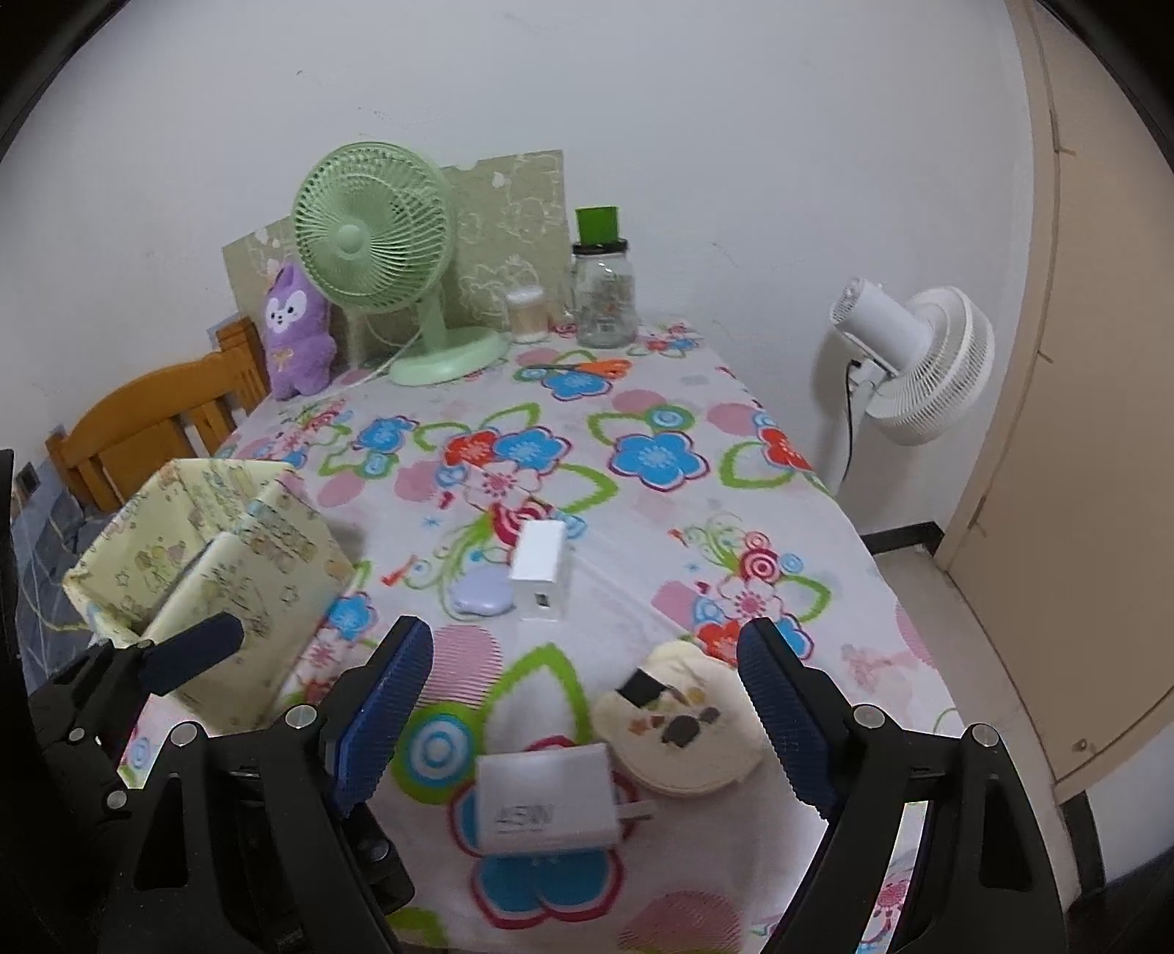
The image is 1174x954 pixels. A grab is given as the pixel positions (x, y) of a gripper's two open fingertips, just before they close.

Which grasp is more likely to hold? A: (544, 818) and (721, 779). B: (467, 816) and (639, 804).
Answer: B

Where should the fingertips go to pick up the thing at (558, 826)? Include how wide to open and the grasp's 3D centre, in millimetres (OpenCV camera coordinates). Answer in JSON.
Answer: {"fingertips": [[464, 812], [641, 798]], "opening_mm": 78, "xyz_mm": [-13, 132, 162]}

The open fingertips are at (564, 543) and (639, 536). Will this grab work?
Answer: No

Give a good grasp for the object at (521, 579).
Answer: [[506, 580], [586, 581]]

